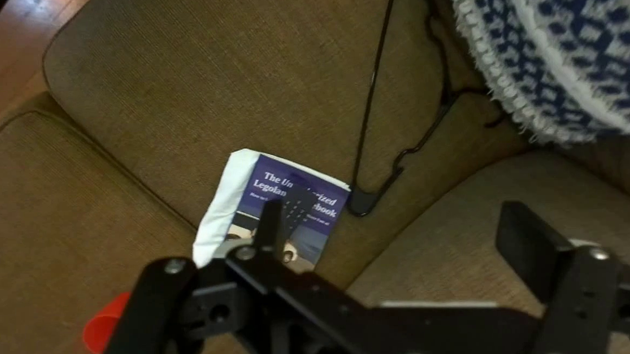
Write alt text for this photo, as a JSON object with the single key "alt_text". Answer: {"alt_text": "A robot gripper above a brown couch with a purple book, a black hanger, a red object and a blue and white patterned fabric on it."}
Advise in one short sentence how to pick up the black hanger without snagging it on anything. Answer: Grip it by one of its thin bars and lift it straight up, keeping its hook clear of the fringed fabric.
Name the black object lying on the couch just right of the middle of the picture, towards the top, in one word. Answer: Hanger
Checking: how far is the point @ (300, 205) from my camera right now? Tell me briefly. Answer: Around 0.628 m.
